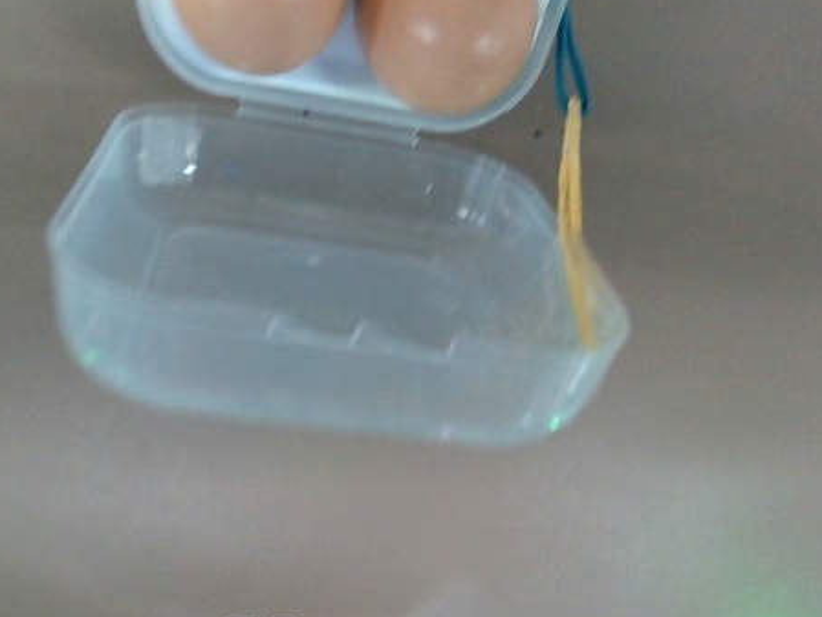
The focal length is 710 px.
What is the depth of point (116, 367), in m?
0.115
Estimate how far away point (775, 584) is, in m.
0.405
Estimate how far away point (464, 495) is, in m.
0.344
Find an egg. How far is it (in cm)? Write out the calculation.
Position in the image: (447, 17)
Edge pixels: (359, 32), (535, 32)
Apparent size = 535 − 359 = 176 px
Real size ≈ 4.2 cm
Distance = focal length × real size / apparent size = 710 × 4.2 / 176 = 16.9 cm
